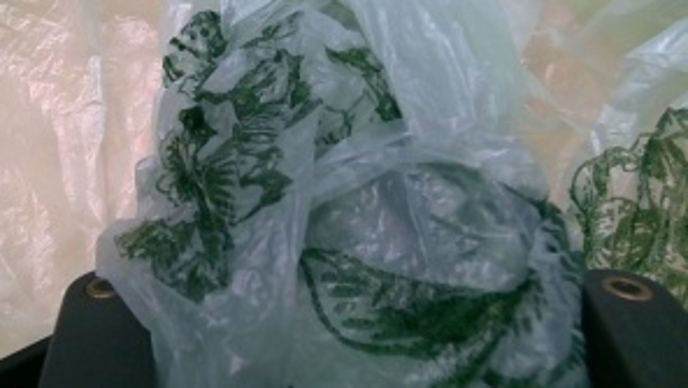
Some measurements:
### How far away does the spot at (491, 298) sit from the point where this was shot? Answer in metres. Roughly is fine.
0.07 m.

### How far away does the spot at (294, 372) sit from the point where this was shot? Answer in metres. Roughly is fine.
0.06 m.

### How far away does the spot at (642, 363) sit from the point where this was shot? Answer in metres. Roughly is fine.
0.07 m.

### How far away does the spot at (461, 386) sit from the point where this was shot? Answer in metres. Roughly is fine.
0.07 m.

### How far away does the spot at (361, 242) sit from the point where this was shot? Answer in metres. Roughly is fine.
0.07 m.

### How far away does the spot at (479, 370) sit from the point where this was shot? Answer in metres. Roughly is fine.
0.07 m.

